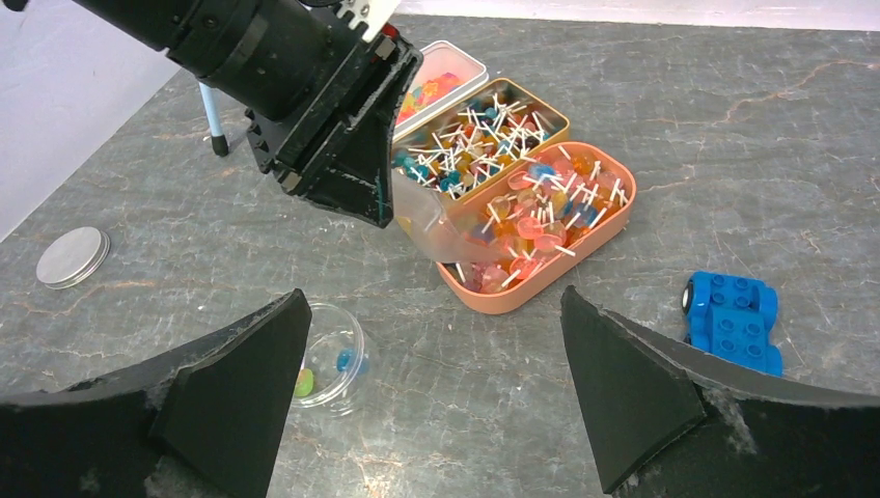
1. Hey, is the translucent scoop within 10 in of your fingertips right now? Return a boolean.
true
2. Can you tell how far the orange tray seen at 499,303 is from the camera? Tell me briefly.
From the lens, the orange tray seen at 499,303 is about 14.5 in away.
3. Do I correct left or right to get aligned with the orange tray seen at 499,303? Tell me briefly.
With the gripper as reference, the orange tray seen at 499,303 sits to the right.
